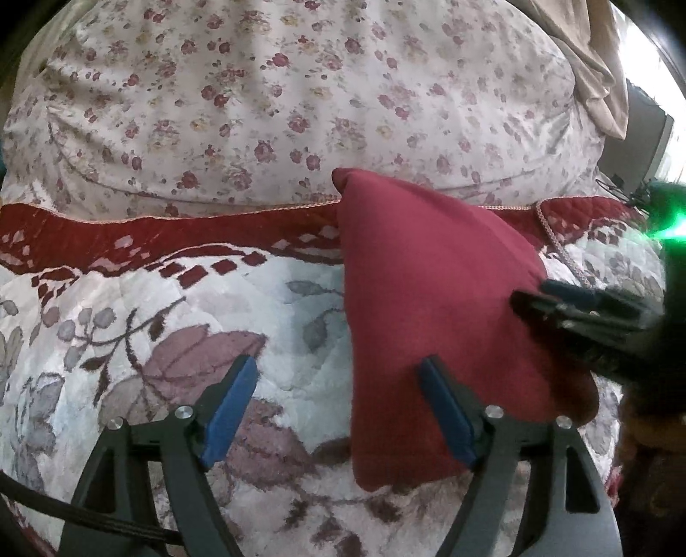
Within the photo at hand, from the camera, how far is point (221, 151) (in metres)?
0.29

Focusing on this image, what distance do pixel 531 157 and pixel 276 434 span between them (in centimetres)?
59.7

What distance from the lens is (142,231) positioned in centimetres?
27.8

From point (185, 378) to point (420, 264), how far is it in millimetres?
171

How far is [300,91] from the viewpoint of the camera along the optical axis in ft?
0.93

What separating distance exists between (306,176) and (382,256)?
227 mm

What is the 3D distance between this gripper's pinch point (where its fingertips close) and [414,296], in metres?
0.05

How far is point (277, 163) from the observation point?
1.034ft

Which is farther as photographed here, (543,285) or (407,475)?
(543,285)

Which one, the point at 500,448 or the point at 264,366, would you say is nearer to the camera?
the point at 500,448

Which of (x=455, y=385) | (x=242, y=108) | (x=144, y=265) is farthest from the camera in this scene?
(x=242, y=108)

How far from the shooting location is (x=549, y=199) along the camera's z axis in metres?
0.40

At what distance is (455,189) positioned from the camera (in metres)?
0.37

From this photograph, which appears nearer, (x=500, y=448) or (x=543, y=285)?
(x=500, y=448)

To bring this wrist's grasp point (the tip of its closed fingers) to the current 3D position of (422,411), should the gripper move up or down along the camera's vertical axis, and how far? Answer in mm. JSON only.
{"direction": "down", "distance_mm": 20}

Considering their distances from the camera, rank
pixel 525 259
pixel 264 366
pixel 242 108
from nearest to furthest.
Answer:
pixel 264 366 < pixel 525 259 < pixel 242 108

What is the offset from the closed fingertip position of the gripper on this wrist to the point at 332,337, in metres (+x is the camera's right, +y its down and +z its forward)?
(-0.005, 0.001, 0.056)

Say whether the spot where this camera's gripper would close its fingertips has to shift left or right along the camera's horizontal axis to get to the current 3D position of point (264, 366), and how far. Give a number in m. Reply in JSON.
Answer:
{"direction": "left", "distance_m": 0.049}

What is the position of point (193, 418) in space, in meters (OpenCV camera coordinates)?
(-0.045, 0.040, 0.065)

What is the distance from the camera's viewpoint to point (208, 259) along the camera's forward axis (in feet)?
0.80

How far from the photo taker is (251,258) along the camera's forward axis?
250 millimetres

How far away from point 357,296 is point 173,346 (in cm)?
13.9

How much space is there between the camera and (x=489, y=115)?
35.2 cm

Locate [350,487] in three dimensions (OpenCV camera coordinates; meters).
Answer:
(0.006, 0.112, 0.117)

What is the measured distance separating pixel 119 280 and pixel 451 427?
30.4cm

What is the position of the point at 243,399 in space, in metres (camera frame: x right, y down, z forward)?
(-0.037, 0.043, 0.091)

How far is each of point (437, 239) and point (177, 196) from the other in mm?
338
